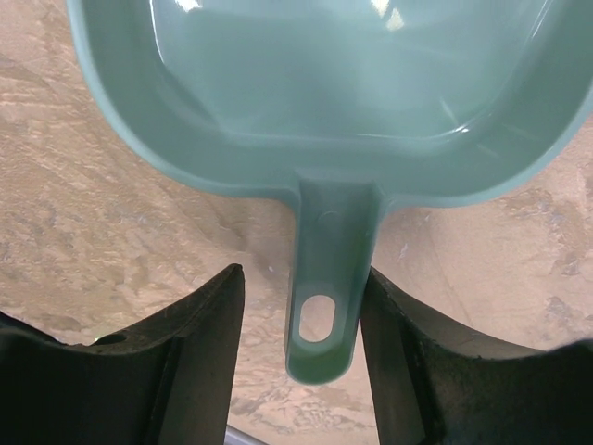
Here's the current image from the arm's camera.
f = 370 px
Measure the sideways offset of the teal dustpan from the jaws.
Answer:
19 millimeters right
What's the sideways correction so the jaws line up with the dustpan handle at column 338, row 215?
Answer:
12 millimeters right
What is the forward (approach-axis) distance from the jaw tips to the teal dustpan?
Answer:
30 millimeters
